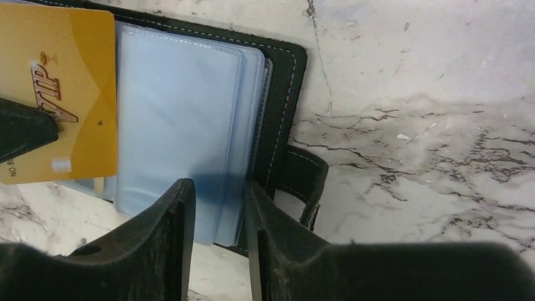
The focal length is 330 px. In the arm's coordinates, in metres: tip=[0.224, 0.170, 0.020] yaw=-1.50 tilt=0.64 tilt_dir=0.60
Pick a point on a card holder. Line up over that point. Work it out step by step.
Card holder: at (288, 169)
Where the gripper would land: (218, 186)
Gap right in the picture ≈ 0.030 m
Gap up in the picture ≈ 0.012 m
Picture right, in the arm's axes = (cos(yaw), sin(yaw)) = (cos(-1.50), sin(-1.50)) = (0.071, -0.997)
Picture up, in the arm's axes = (-sin(yaw), cos(yaw)) = (0.997, 0.071)
Move = gap right × picture right + gap up × picture up = 0.030 × (0.071, -0.997) + 0.012 × (0.997, 0.071) = (0.014, -0.029) m
Goal = tip + move = (0.224, 0.170) + (0.014, -0.029) = (0.238, 0.141) m
Length of the move = √(0.014² + (-0.029)²) = 0.032 m
Already lined up (within 0.02 m)? 0.032 ≥ 0.02, so no
